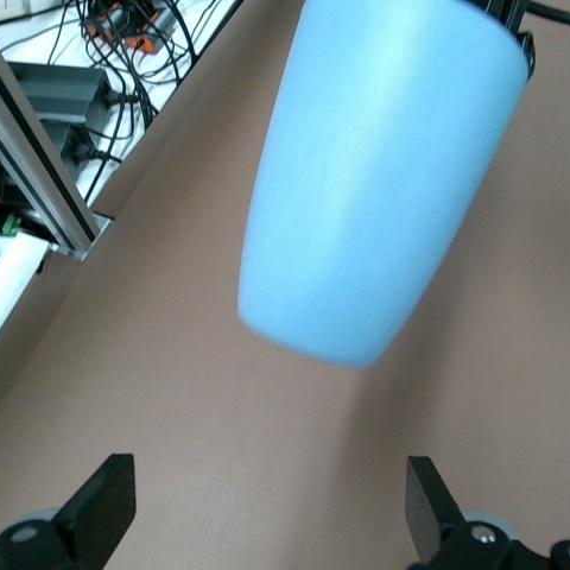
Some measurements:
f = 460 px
How should I move — left/right, up/down — so the gripper aims at the light-blue cup @ <401, 89>? I need it in mm.
Right: 40 millimetres, then up: 124 millimetres.
